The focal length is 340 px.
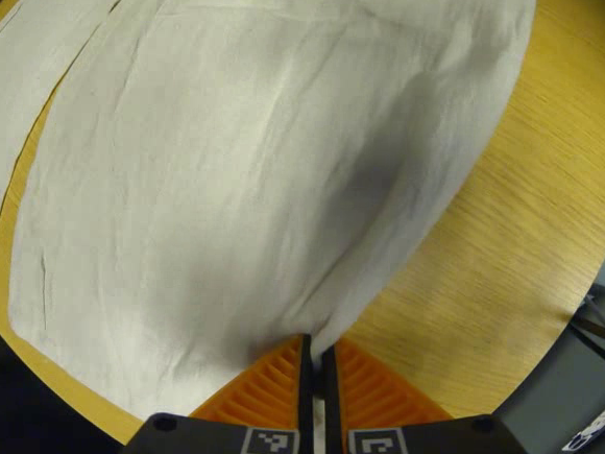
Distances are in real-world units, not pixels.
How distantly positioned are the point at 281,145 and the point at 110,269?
10.8 cm

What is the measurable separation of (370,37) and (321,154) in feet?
0.212

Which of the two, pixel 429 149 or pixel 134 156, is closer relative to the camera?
pixel 429 149

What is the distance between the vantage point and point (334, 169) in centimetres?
12.6

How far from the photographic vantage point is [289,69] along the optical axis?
0.415 feet

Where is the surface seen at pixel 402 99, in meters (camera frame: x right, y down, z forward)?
(0.040, -0.057, 0.120)

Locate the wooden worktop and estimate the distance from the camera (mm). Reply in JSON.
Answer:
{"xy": [542, 165], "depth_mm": 109}

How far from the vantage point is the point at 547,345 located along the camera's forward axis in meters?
0.113

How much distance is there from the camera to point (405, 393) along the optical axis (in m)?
0.090

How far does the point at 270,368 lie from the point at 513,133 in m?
0.140

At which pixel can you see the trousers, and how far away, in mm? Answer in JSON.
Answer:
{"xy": [271, 102], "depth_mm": 128}

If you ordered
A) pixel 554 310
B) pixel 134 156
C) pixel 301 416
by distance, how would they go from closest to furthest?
pixel 301 416, pixel 554 310, pixel 134 156

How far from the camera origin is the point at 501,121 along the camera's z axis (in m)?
0.111

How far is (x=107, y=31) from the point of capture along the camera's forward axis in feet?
0.471

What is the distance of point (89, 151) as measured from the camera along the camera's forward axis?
14.4 centimetres

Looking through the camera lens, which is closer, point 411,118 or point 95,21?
point 411,118

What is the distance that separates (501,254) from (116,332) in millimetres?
186

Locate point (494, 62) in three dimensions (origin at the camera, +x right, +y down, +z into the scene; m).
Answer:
(0.082, -0.079, 0.109)

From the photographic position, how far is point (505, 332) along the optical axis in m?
0.117
